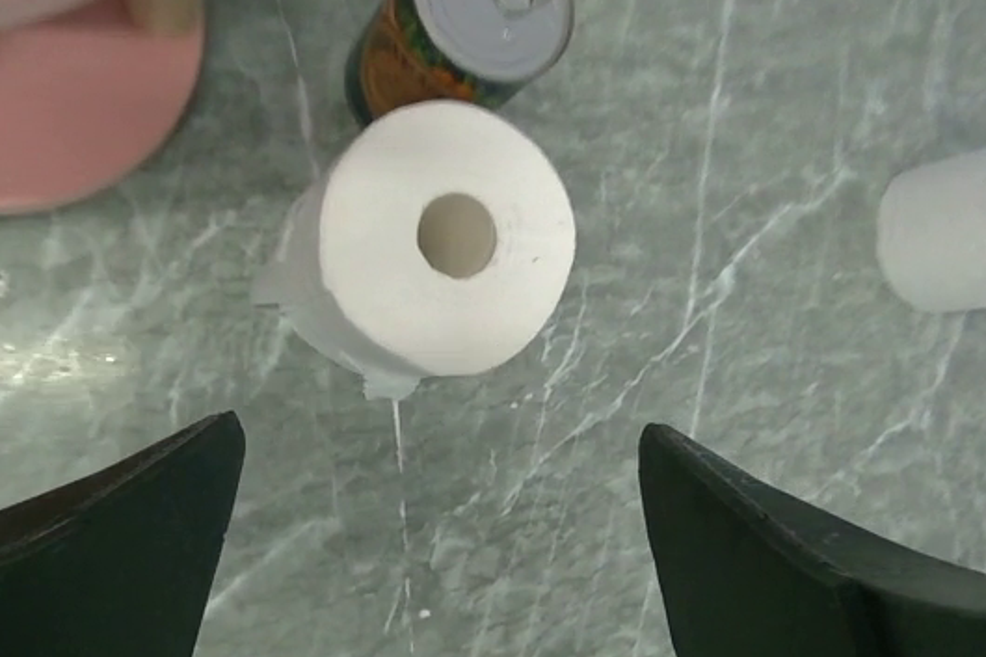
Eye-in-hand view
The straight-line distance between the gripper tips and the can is 21 cm.
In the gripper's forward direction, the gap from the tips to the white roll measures 14 cm.
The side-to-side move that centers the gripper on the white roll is 1 cm left.
